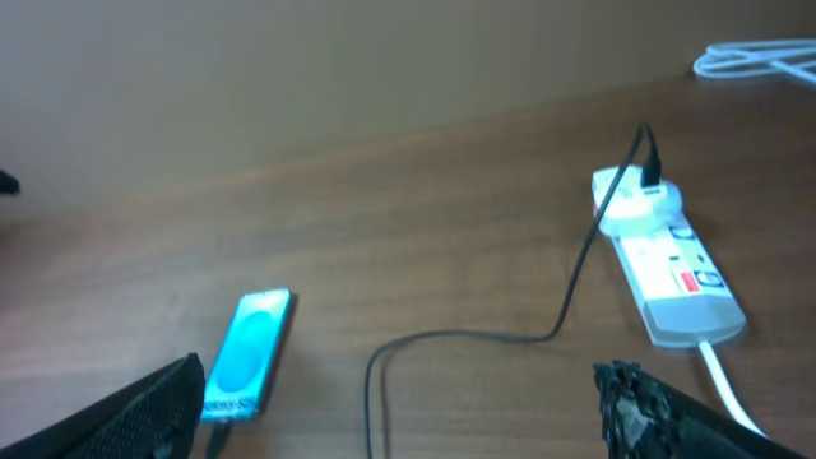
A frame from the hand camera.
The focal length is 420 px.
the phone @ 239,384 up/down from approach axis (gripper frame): down: 23.2 cm
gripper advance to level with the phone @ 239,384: 22.7 cm
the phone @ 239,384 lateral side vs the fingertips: left
